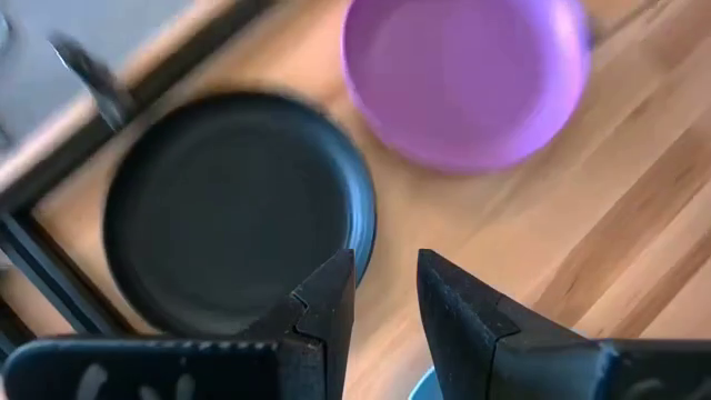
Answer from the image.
the dark plate at (232, 211) L/R of the jaws ... left
fingertip plane to the dark plate at (232, 211) ... 16.6 cm
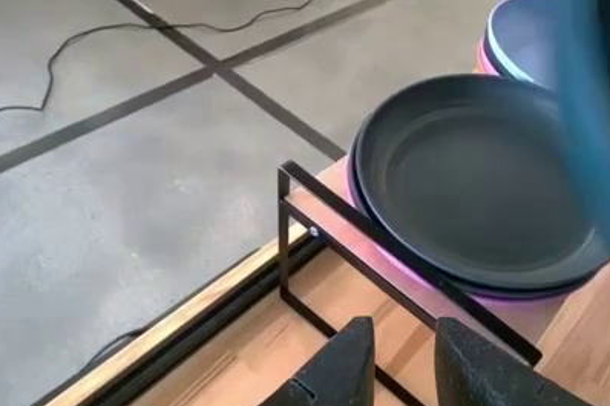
the dark plate at (486, 181) L/R of the jaws ... right
fingertip plane to the dark plate at (486, 181) ... 25.1 cm
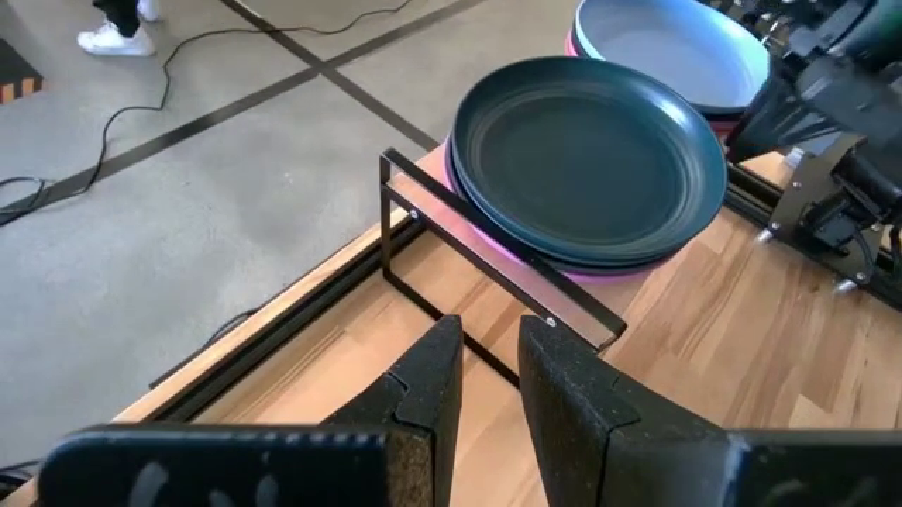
the round dark plate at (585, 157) L/R of the jaws ... right
fingertip plane to the round dark plate ... 25.8 cm
